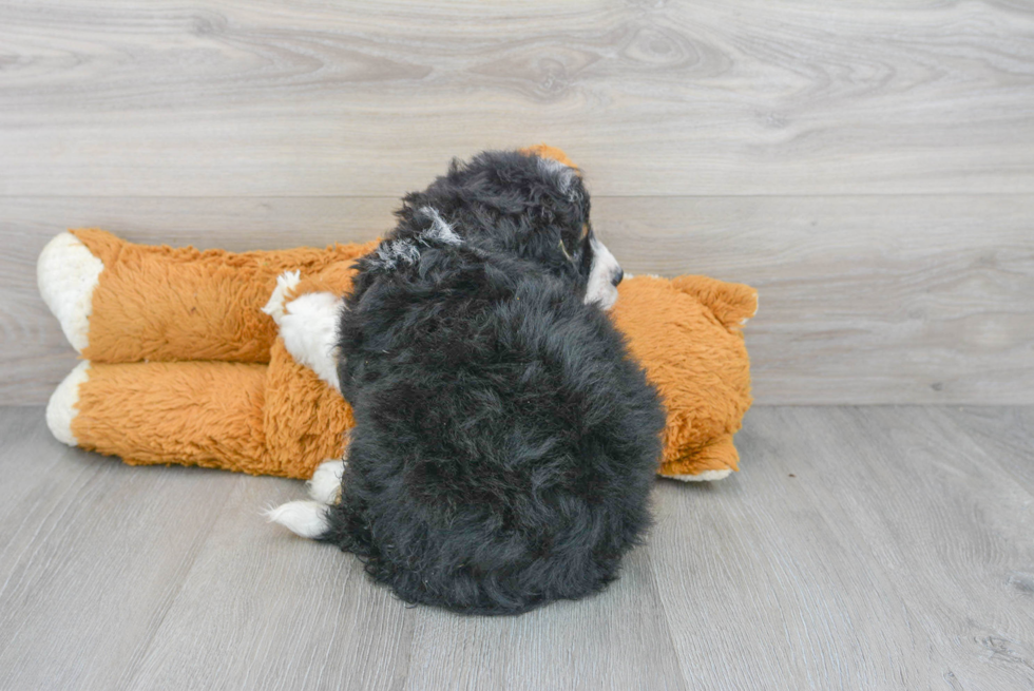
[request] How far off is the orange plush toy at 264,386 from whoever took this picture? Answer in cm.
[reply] 57.9
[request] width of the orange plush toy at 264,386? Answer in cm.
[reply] 14.3
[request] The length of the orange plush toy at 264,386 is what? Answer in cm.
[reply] 43.0
